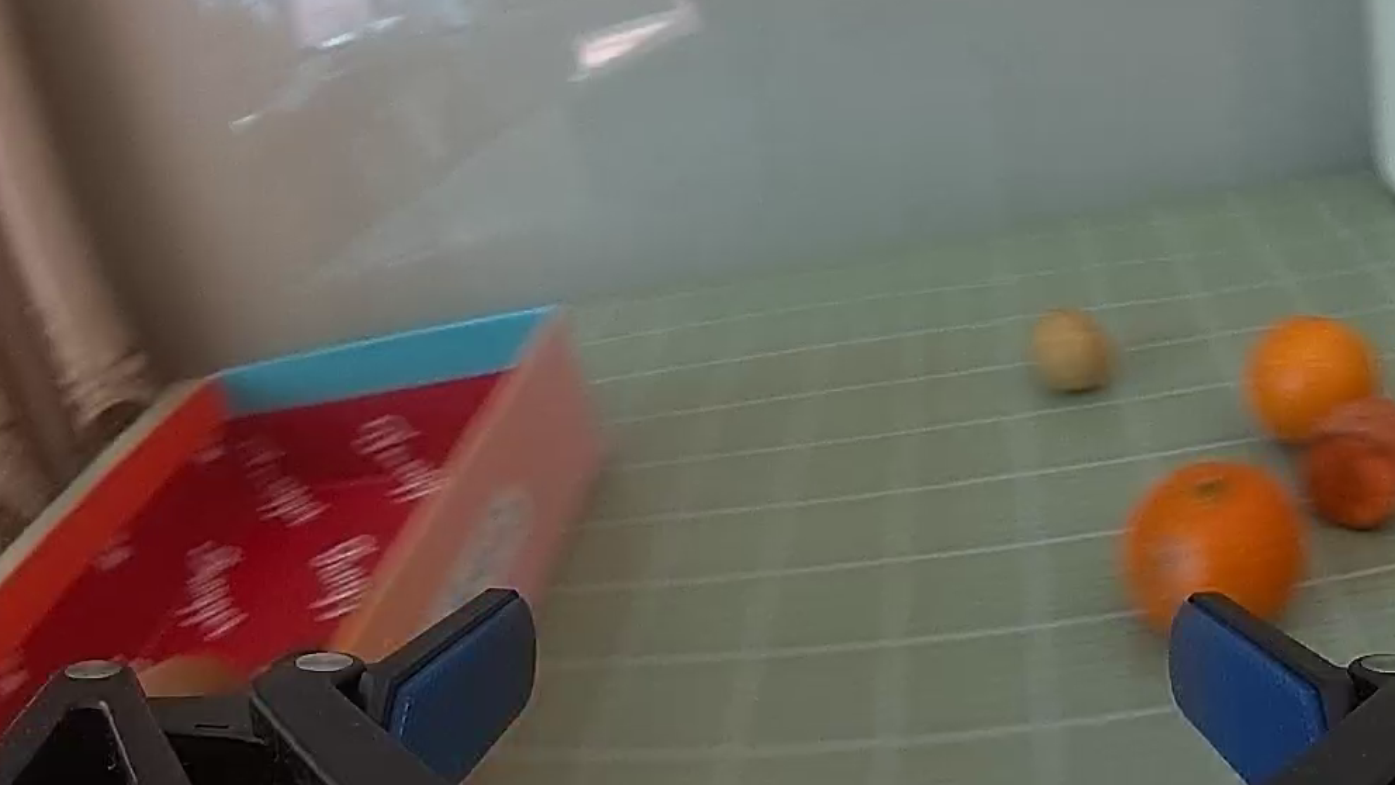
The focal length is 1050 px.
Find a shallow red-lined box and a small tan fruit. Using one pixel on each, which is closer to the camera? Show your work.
Shallow red-lined box: at (296, 505), depth ≈ 37.7 cm
Small tan fruit: at (1069, 350), depth ≈ 33.4 cm
Depths: 33.4 < 37.7
Closer: small tan fruit
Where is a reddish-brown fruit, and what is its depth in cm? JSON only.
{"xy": [1360, 459], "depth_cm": 23.9}
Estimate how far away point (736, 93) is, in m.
0.504
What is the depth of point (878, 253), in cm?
47.7
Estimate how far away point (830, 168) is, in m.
0.516
